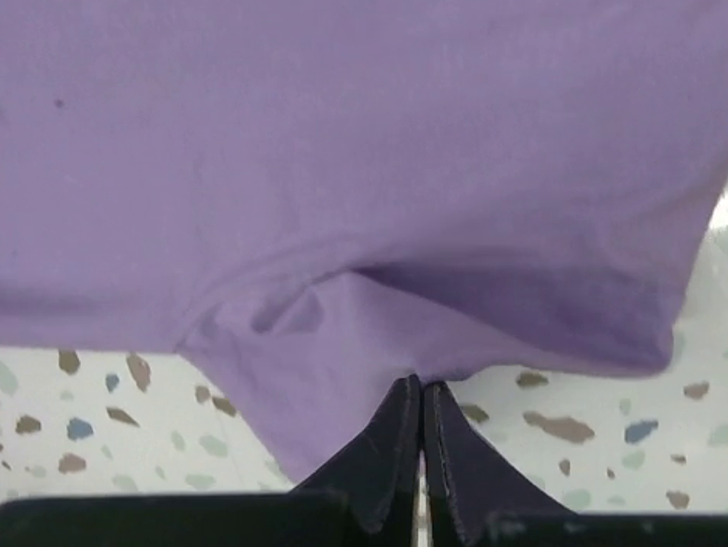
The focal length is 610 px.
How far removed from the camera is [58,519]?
0.112 ft

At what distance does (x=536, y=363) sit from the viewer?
9.30 inches

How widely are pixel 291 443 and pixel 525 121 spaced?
0.173 metres

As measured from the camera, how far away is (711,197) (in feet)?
0.671

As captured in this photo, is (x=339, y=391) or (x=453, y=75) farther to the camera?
(x=339, y=391)

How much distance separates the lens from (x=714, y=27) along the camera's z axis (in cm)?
19.1

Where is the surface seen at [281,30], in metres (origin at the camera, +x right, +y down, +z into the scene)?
(-0.030, -0.088, 0.233)

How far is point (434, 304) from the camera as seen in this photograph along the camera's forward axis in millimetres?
241

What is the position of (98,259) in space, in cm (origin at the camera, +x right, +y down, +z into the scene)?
(-11.8, -0.6, 28.5)

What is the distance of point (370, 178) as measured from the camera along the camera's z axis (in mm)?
240

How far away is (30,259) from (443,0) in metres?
0.215

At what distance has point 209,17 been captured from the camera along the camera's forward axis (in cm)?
23.9

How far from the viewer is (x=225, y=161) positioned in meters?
0.255

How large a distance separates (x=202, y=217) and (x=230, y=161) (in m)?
0.028

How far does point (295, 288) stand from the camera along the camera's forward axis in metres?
0.261

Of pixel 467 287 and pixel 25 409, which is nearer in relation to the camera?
pixel 467 287

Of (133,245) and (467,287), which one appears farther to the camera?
(133,245)

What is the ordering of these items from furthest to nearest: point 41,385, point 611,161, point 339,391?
point 41,385 → point 339,391 → point 611,161

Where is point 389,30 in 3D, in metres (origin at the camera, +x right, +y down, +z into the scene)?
(0.010, -0.086, 0.222)

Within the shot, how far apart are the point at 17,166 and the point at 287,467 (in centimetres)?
17.9

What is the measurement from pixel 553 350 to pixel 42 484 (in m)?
0.299

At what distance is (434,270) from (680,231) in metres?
0.093

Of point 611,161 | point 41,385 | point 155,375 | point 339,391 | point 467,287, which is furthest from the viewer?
point 41,385
